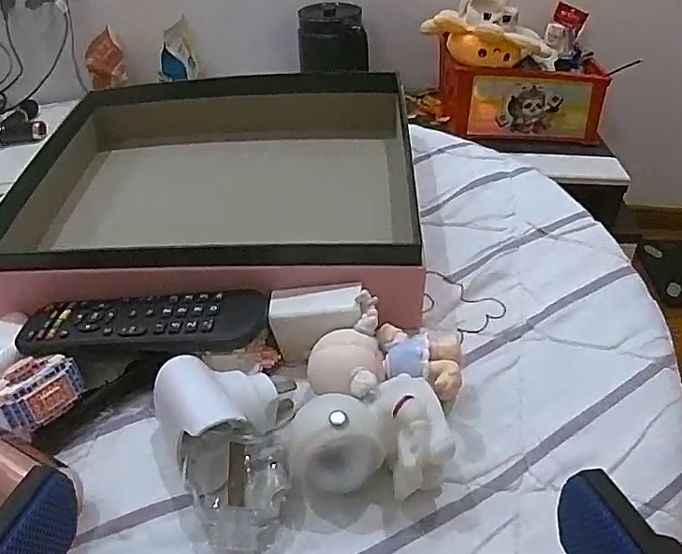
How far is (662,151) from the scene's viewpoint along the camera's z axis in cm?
138.1

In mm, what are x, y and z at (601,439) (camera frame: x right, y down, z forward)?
(134, 81, 265)

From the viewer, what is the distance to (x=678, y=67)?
121.6 cm

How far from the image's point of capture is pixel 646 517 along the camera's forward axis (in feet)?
0.760

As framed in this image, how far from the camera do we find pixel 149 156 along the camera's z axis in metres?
0.479

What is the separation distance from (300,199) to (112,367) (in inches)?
7.47

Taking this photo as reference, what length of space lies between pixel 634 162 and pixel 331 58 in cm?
88.4

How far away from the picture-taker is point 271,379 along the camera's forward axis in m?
0.301

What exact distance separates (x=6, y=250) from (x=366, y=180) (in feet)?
0.886

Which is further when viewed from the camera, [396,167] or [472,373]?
[396,167]

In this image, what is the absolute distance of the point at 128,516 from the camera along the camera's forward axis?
242 mm

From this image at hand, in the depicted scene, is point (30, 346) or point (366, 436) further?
point (30, 346)

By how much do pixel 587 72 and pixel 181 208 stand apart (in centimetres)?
96.8

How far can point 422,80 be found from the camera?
4.179 ft

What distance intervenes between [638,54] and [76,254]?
4.495 ft

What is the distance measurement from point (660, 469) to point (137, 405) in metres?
0.278

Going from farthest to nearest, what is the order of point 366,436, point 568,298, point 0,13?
1. point 0,13
2. point 568,298
3. point 366,436

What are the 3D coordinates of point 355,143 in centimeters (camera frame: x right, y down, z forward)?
(1.2, -11.3, 48.0)

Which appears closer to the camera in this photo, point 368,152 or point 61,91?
point 368,152

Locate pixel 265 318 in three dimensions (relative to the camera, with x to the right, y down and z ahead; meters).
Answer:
(-0.039, 0.021, 0.293)

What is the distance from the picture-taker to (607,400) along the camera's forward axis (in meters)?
0.283

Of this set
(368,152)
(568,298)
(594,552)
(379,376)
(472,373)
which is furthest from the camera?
(368,152)

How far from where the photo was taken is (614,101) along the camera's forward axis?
1293mm
